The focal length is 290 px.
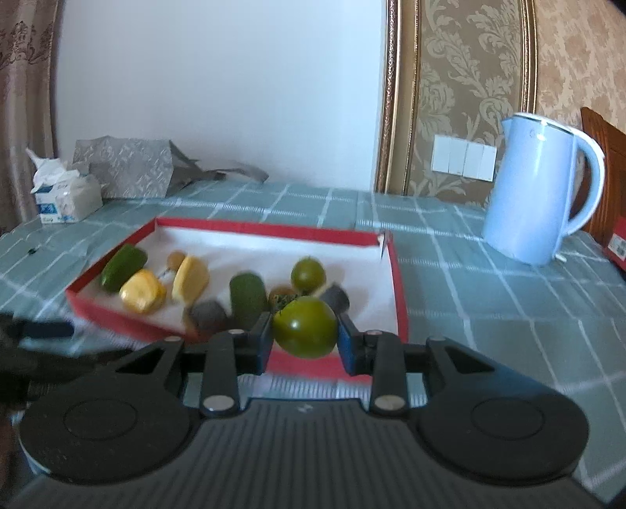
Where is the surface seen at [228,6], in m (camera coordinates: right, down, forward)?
(-0.213, -0.684, 0.591)

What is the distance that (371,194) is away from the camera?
2.021 feet

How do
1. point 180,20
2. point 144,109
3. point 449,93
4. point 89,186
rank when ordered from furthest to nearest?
point 144,109 → point 180,20 → point 449,93 → point 89,186

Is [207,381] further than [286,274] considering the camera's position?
No

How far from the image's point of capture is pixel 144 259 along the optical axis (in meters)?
0.310

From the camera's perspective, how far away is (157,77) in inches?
27.92

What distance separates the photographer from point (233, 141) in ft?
2.561

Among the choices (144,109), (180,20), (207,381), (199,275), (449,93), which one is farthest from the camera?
(144,109)

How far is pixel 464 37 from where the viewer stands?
47.6cm

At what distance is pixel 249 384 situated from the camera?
0.652 ft

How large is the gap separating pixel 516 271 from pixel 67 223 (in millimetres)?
793

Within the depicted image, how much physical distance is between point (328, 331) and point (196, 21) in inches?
36.04

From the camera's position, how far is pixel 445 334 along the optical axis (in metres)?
0.247

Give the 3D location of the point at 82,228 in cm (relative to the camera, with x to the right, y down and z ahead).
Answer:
(-40.2, -3.6, 41.9)

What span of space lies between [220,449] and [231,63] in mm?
860

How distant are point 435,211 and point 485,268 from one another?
20.9cm

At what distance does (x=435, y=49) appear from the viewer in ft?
1.668

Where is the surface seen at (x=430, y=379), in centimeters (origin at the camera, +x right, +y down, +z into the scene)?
(3.7, 3.8, 7.4)

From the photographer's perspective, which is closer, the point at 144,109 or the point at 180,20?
the point at 180,20

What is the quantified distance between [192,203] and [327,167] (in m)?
0.401

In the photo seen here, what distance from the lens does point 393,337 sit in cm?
9.1

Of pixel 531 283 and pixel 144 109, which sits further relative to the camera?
pixel 144 109

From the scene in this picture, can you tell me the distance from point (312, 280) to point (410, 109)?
51.8cm
